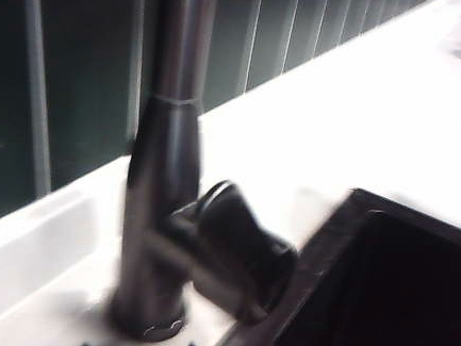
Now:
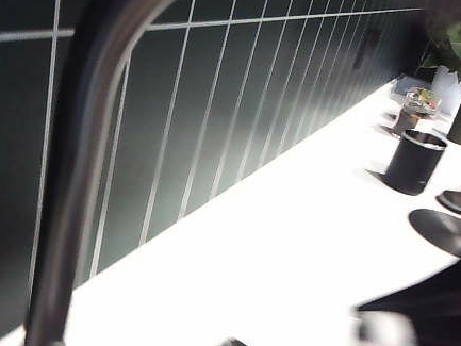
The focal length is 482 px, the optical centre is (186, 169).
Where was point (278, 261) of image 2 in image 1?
[393, 125]
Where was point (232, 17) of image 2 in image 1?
out of view
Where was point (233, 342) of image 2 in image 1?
[360, 190]
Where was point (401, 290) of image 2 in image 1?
out of view
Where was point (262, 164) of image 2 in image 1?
[362, 30]
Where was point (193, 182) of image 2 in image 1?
[293, 28]
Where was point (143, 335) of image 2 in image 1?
[256, 187]
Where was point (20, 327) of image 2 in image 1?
[126, 153]
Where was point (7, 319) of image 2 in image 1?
[113, 135]
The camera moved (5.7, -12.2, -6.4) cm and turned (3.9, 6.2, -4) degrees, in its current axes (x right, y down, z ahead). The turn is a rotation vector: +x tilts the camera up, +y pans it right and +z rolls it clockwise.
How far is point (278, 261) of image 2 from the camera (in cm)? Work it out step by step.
In image 1: (393, 125)
Lens distortion: small
Corrected for the turn = (393, 125) rotated by (-3.9, -6.2, 4) degrees = (335, 171)
Disparity in y = 171 - 261 = -90 px
Pixels from centre = 171 - 169 = 2 px
Depth = (focal length * move down - pixels from centre * move ahead) / disparity = (482 * (-12.2) - 2 * (-6.4)) / (-90) = (-5880.4 - (-12.8)) / (-90) = -5867.6 / (-90) = 65.2 cm
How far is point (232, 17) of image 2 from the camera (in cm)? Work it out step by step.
In image 1: out of view, so can't triangulate
Depth by eye: about 48.2 cm
